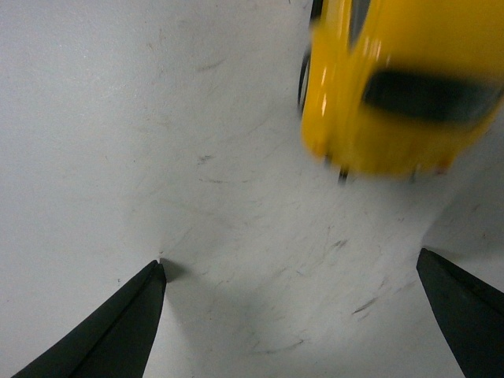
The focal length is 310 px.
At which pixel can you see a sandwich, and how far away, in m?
I can't see the sandwich here.
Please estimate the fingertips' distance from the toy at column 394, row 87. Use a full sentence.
Measured at the fingertips, my distance to the toy at column 394, row 87 is 0.062 m.
